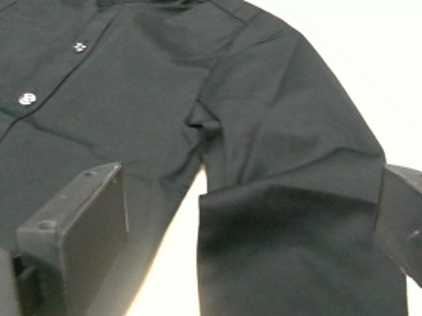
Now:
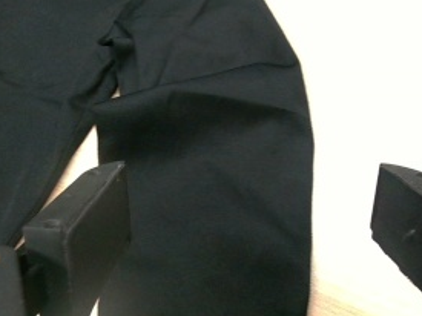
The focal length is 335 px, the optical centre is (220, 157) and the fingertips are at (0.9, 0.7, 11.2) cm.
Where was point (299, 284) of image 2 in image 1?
out of view
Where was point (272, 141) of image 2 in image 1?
[363, 236]
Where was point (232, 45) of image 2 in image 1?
[314, 129]
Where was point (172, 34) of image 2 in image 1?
[255, 117]
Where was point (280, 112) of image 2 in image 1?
[369, 206]
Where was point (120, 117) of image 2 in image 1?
[221, 211]
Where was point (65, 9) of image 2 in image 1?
[146, 83]
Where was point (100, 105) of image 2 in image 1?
[202, 199]
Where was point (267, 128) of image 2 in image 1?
[357, 221]
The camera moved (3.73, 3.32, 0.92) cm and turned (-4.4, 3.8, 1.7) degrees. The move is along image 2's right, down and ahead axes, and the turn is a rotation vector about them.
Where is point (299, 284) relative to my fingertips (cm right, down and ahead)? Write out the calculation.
Match in image 1: out of view, so can't triangulate
Depth by eye ≈ 14.2 cm
Right of the camera = (x - centre x) · depth / focal length = (299 - 220) · 14.2 / 335 = 3.3 cm
Down from the camera = (y - centre y) · depth / focal length = (284 - 157) · 14.2 / 335 = 5.4 cm
From the fingertips = (right, down, depth) - fingertips = (3.3, 5.4, 14.2) - (0.9, 0.7, 11.2) = (2.4, 4.7, 3.0) cm
Would the fingertips close on that exact spot? no
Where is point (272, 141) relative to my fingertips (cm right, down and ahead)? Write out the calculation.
Match in image 1: (363, 236)
Lens distortion: small
Corrected for the turn = (363, 236) rotated by (4.4, -3.8, -1.7) degrees = (337, 204)
Parallax in x = 337 - 272 = 65 px
Pixels from centre = 337 - 220 = 117 px
Depth = (focal length · move right - pixels from centre · move ahead) / parallax = (335 · 3.73 - 117 · 0.92) / 65 = (1249.55 - 107.64) / 65 = 1141.91 / 65 = 17.6 cm
Right of the camera = (x - centre x) · depth / focal length = (272 - 220) · 17.6 / 335 = 2.7 cm
Down from the camera = (y - centre y) · depth / focal length = (141 - 157) · 17.6 / 335 = -0.8 cm
From the fingertips = (right, down, depth) - fingertips = (2.7, -0.8, 17.6) - (0.9, 0.7, 11.2) = (1.8, -1.5, 6.4) cm
Would the fingertips close on that exact spot? no
